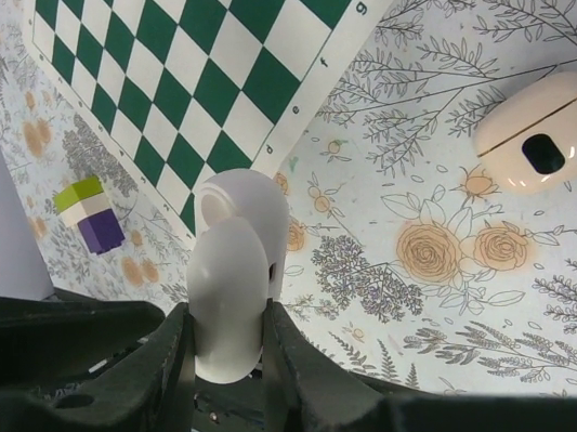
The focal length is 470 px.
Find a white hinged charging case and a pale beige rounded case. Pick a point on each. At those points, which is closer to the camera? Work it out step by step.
White hinged charging case: pixel (233, 260), depth ~ 11.9 cm
Pale beige rounded case: pixel (525, 114), depth ~ 20.4 cm
Depths: 11.9 < 20.4
Closer to the camera: white hinged charging case
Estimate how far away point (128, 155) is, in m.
0.461
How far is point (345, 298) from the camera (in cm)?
34.7
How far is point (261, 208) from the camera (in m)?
0.135
